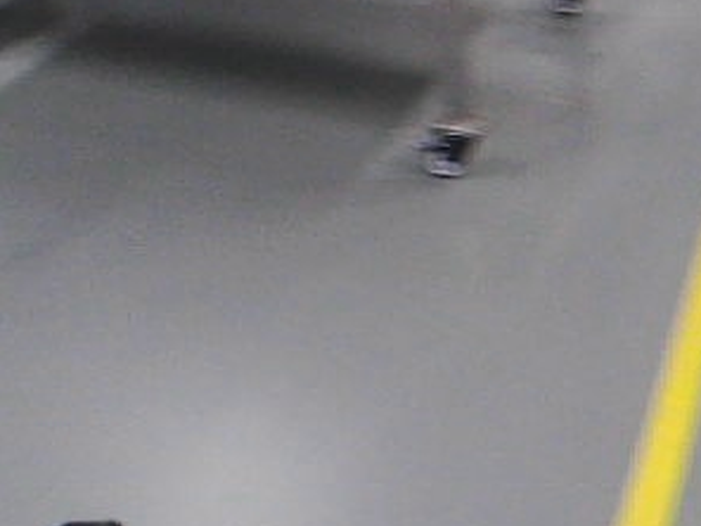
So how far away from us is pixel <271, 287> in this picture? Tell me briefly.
It's 1.90 m away.
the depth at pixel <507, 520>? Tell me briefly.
1.45 m from the camera.
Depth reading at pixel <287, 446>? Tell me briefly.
1.60 m.
